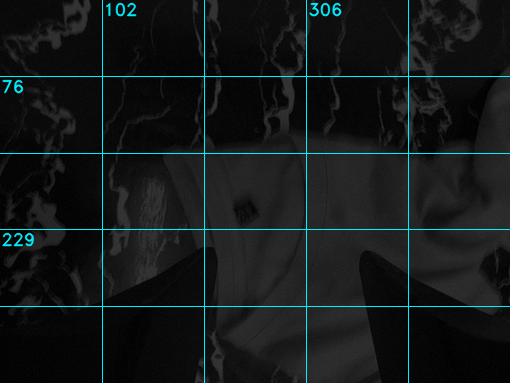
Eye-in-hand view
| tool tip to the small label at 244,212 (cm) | 12.1 |
